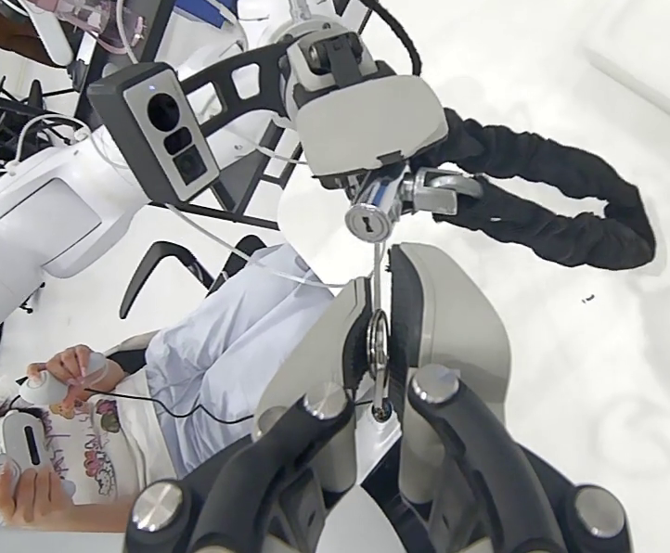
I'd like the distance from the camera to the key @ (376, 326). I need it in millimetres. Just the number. 122
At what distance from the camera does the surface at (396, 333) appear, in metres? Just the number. 0.118
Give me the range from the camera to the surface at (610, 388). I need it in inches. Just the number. 14.6
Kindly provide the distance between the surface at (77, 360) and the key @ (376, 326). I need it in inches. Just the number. 37.1
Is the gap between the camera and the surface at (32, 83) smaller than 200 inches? yes
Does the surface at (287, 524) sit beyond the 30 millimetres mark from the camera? yes
